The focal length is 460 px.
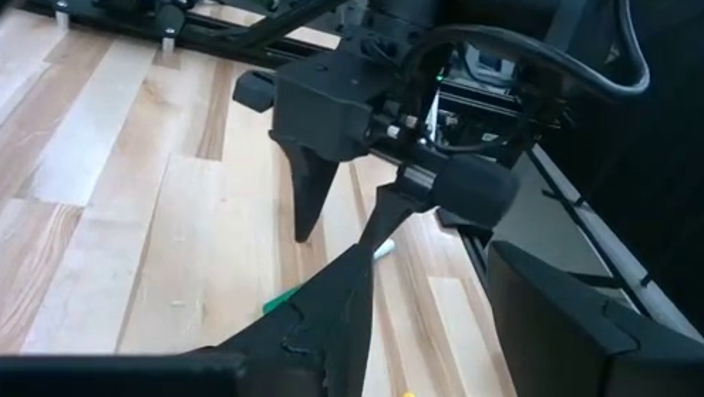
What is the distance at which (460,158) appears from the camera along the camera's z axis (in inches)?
9.77

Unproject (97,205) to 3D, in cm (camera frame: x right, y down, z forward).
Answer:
(-18.3, 0.5, 35.0)

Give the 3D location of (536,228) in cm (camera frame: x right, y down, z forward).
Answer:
(85.6, 13.8, 206.7)

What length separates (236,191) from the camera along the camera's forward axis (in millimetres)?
407

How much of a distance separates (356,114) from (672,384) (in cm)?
17.5

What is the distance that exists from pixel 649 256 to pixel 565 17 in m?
2.205

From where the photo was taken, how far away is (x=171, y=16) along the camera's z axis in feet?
1.858

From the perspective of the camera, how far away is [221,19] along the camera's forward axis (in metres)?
0.618

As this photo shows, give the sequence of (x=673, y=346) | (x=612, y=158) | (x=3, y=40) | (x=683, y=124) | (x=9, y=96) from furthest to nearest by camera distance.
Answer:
(x=612, y=158), (x=683, y=124), (x=3, y=40), (x=9, y=96), (x=673, y=346)

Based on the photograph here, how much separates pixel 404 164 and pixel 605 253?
218.2cm

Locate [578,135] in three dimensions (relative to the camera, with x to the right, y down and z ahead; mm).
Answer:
(1243, -343, 2417)

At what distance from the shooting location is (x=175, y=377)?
3.7 centimetres

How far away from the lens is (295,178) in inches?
11.87

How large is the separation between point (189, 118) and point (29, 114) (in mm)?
126

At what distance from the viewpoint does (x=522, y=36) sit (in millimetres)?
199

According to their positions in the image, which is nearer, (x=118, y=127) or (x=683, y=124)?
(x=118, y=127)

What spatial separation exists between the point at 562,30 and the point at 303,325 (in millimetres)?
181

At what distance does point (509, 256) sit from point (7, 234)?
13.08 inches

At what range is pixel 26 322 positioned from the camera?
0.893 ft

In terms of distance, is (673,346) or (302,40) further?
(302,40)

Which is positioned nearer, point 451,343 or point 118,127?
point 451,343

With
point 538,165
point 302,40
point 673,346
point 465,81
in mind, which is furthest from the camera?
point 538,165

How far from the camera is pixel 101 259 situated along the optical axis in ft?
1.038
